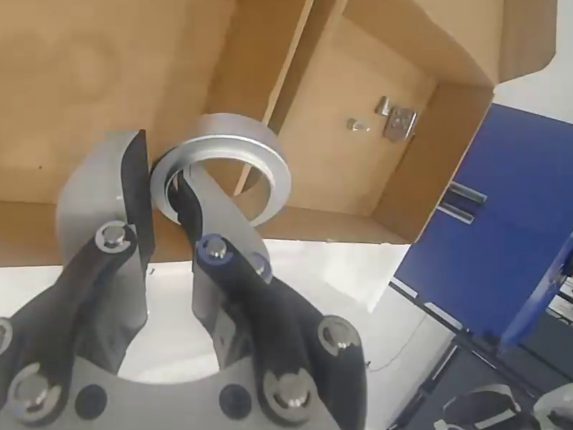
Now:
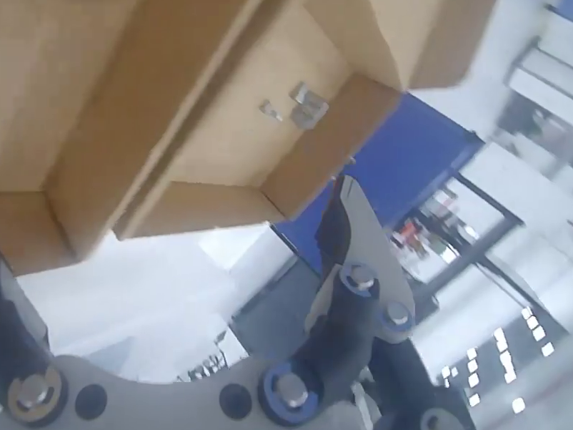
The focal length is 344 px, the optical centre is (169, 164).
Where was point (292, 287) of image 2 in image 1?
[459, 384]
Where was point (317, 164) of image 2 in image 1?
[428, 179]
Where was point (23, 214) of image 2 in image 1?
[155, 224]
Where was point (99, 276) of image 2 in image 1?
hidden
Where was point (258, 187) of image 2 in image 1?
[371, 214]
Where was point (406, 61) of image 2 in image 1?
[486, 56]
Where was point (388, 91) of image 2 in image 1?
[479, 90]
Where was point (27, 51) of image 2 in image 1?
[152, 91]
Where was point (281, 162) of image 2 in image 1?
[387, 186]
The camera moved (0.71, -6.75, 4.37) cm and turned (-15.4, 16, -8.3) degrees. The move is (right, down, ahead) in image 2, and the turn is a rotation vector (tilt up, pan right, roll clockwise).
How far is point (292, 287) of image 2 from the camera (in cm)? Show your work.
Same point in image 1: (459, 384)
Lens distortion: too large to triangulate
Depth ~ 517.2 cm
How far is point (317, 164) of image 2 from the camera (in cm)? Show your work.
Same point in image 1: (428, 179)
Lens distortion: too large to triangulate
Depth ~ 45.4 cm
